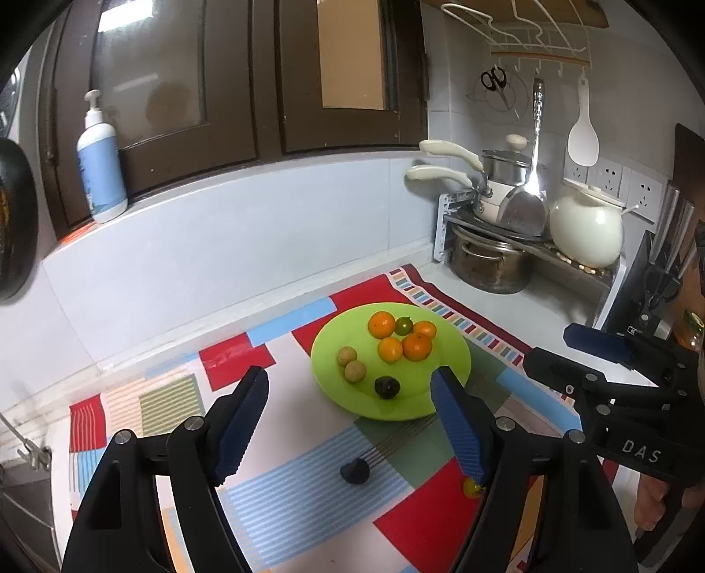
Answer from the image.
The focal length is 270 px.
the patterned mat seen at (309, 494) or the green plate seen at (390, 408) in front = patterned mat
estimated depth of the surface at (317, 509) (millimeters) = 207
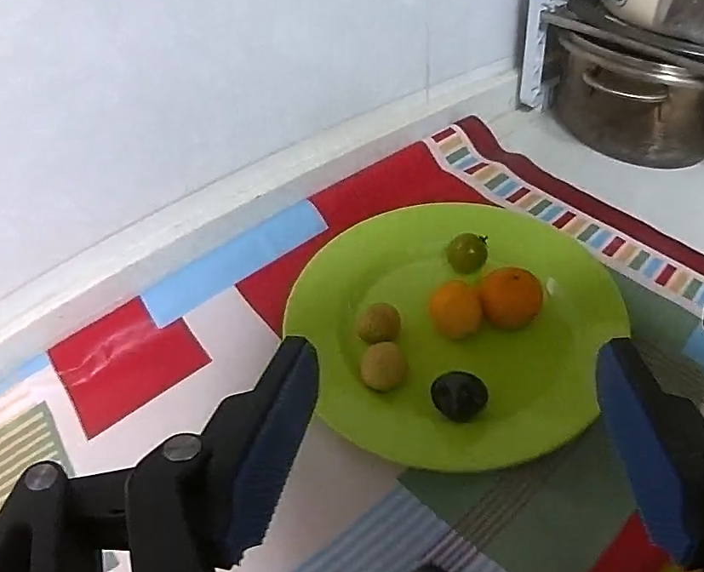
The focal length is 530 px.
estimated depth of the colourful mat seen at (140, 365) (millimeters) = 340
